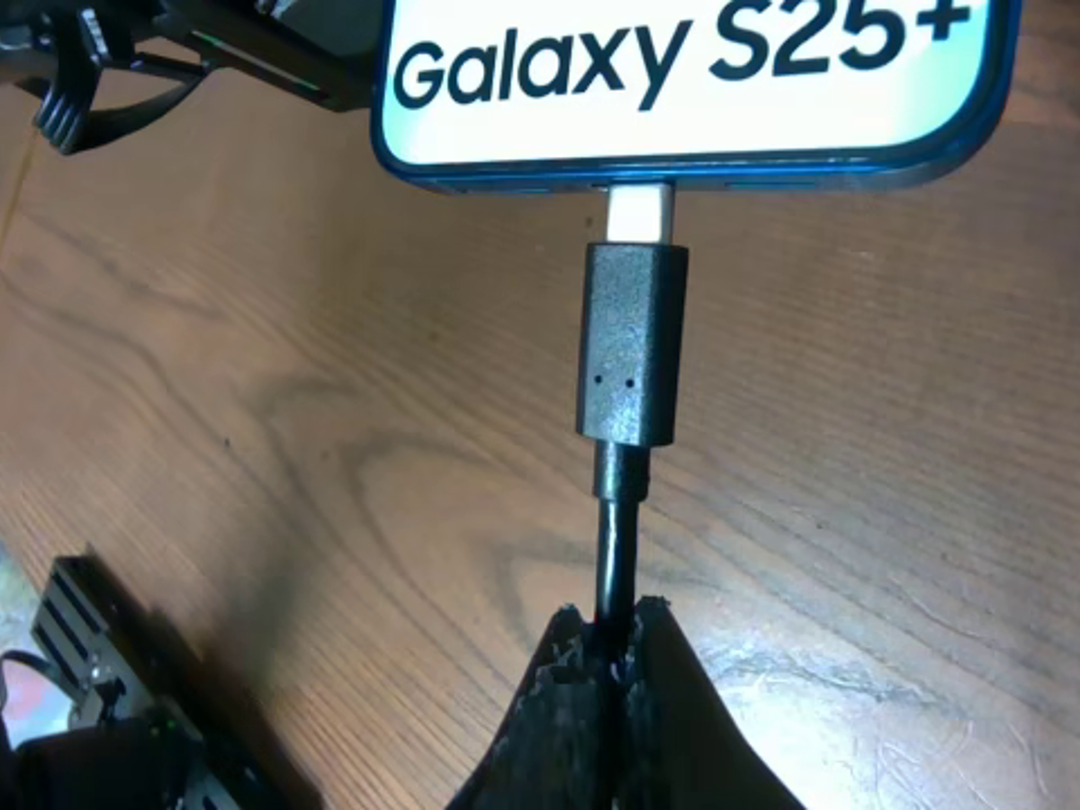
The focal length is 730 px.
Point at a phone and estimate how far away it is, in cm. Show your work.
Position in the image: (545, 93)
Edges: (379, 96), (1006, 96)
Apparent span = 1006 - 379 = 627 px
Actual span ≈ 7.1 cm
Depth = focal length * actual span / apparent span = 730 * 7.1 / 627 = 8.3 cm
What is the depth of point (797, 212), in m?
0.271
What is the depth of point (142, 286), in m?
0.537
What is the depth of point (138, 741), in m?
0.373
